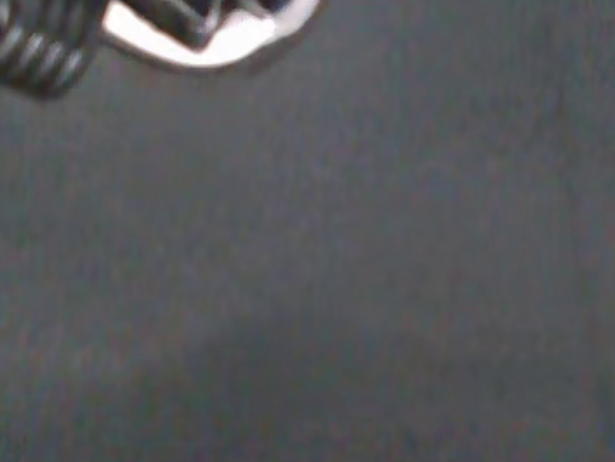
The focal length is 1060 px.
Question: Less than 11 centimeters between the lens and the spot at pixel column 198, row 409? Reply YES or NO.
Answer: NO

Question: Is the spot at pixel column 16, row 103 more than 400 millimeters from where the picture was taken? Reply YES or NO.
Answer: NO

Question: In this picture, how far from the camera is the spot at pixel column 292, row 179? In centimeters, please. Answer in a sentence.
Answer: Measured from the camera, the spot at pixel column 292, row 179 is 26 centimeters away.

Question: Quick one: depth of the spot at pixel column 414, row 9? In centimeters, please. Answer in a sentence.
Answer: From the lens, the spot at pixel column 414, row 9 is about 29 centimeters away.

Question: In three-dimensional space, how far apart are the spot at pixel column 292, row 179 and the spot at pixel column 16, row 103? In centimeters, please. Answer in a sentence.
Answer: The spot at pixel column 292, row 179 and the spot at pixel column 16, row 103 are 7 centimeters apart.

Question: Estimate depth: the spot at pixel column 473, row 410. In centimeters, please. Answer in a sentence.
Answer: The camera is separated from the spot at pixel column 473, row 410 by 23 centimeters.

